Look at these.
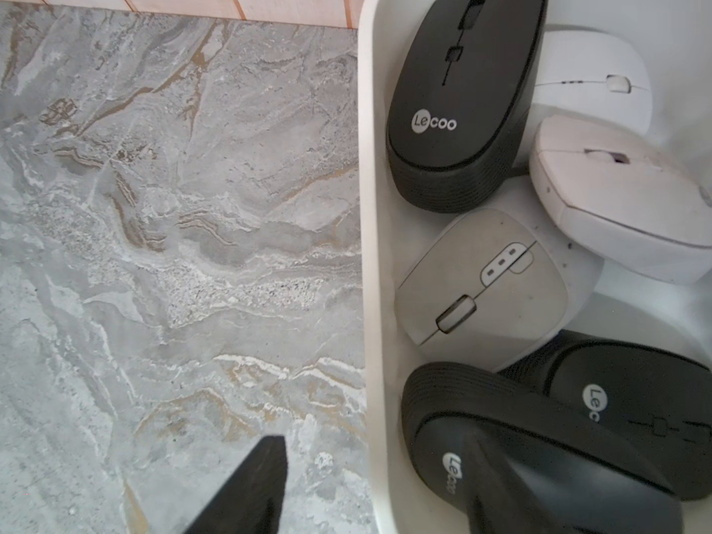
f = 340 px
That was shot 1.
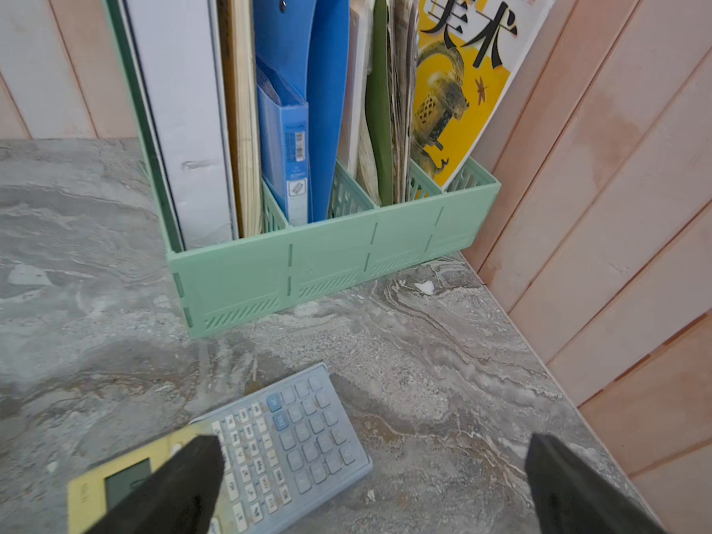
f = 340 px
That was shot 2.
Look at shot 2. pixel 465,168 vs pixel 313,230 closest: Pixel 313,230
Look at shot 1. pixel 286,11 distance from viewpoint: 198 mm
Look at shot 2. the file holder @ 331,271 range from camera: 318 mm
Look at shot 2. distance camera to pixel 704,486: 263 mm
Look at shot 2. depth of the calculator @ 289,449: 232 mm
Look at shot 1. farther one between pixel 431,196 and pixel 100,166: Pixel 100,166
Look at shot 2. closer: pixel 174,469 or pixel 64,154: Pixel 174,469
